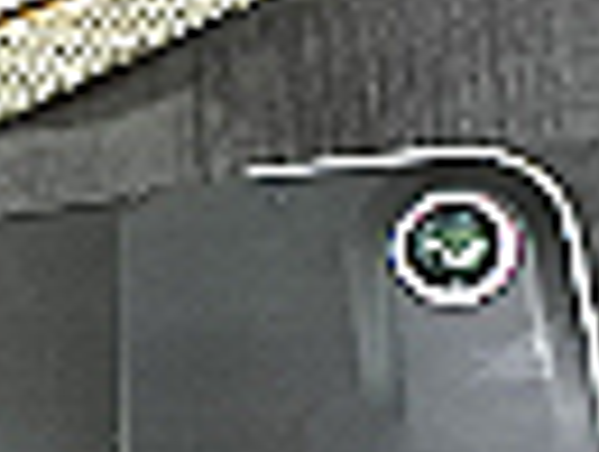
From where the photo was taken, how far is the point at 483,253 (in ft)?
1.313

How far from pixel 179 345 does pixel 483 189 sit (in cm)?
16.6

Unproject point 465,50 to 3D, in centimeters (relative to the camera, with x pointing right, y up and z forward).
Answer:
(12.8, 14.0, 71.1)

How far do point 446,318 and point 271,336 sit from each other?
83 millimetres

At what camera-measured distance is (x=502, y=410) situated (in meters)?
0.388

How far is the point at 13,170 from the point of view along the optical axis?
741 millimetres

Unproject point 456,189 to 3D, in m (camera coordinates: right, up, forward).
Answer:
(0.071, 0.017, 0.411)

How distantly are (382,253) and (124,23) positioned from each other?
1.190 ft

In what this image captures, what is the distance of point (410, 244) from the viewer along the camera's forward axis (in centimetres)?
40.8

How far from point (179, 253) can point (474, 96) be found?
14.04 inches

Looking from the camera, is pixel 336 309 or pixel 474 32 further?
pixel 474 32

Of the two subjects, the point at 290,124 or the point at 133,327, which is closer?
the point at 133,327

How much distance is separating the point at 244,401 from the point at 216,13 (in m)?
0.430

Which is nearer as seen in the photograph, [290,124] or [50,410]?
[50,410]

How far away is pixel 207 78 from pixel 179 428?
401 millimetres

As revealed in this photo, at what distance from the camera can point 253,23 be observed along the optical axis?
736mm

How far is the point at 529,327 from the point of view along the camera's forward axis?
0.394 m

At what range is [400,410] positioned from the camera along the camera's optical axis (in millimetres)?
394

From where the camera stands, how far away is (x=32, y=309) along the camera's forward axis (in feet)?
1.523

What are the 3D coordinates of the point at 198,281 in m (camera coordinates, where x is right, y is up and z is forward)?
(-0.054, -0.029, 0.425)

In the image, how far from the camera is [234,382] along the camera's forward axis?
41.0 centimetres
